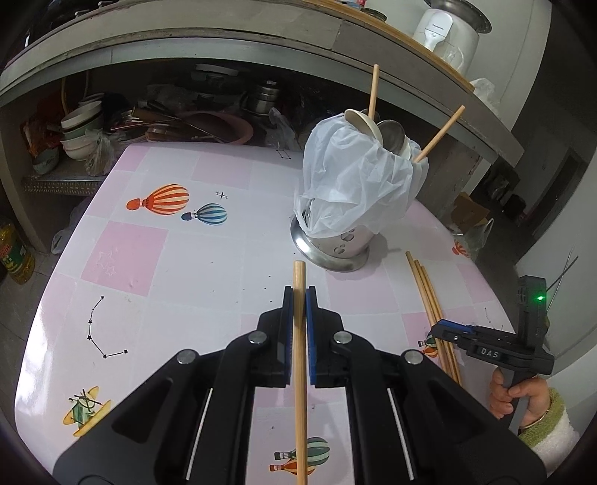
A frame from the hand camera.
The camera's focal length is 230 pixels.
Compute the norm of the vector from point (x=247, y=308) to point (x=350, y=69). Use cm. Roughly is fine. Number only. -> 38
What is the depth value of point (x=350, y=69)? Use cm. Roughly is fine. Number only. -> 29
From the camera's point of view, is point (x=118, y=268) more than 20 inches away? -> No.
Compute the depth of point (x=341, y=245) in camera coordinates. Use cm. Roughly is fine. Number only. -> 27
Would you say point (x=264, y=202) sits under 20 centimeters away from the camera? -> No.
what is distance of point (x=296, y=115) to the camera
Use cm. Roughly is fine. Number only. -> 66
